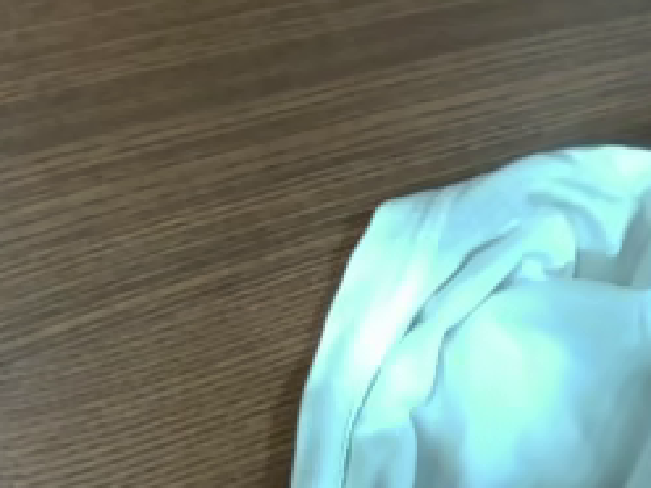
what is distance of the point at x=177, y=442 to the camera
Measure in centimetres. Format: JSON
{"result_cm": 21.3}
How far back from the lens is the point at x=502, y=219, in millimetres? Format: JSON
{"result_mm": 234}
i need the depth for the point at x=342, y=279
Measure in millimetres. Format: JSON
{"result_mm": 229}
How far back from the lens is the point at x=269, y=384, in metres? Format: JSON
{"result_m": 0.220}
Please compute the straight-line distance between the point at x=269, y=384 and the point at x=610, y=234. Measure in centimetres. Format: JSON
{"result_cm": 10.5}
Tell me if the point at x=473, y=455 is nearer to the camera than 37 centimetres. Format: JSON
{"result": true}
